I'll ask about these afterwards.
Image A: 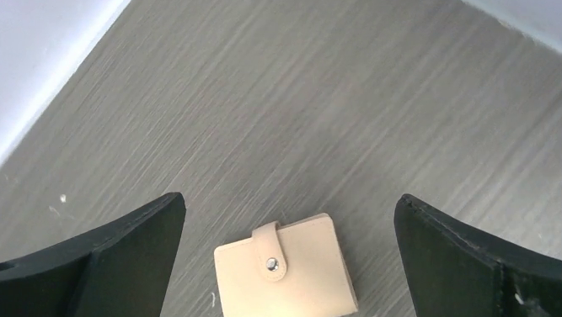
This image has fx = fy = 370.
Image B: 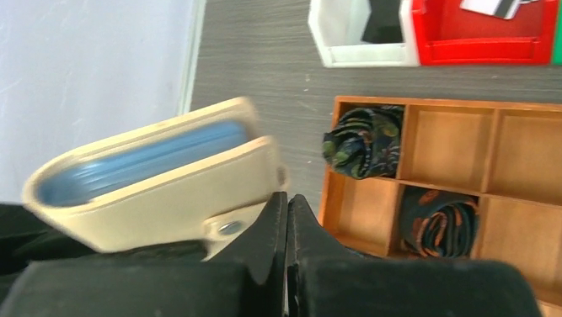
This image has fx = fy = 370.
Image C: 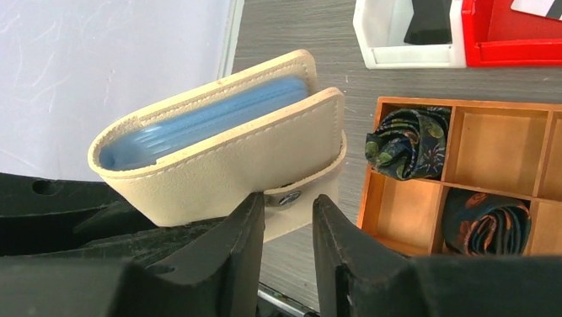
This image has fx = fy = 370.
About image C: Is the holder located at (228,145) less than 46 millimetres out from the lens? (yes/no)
no
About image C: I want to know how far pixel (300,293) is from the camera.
Looks like 536 millimetres.
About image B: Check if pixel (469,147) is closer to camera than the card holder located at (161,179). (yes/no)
no
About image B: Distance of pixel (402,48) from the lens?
It's roughly 389 millimetres from the lens.
